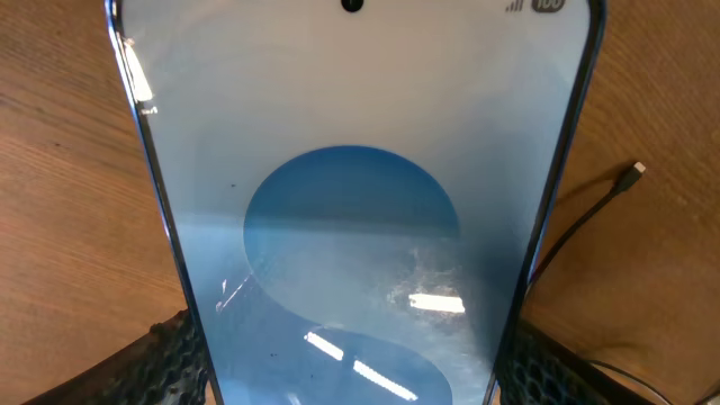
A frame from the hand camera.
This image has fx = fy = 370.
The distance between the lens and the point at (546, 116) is 6.3 cm.
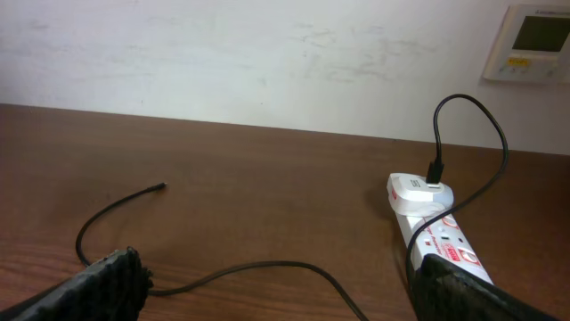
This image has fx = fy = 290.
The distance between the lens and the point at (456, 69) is 54.1 cm.
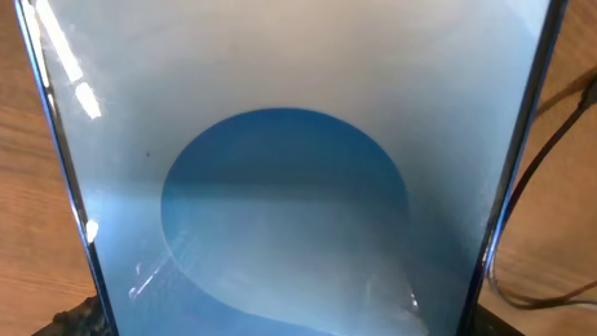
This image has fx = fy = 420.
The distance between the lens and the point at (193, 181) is 7.3 cm.
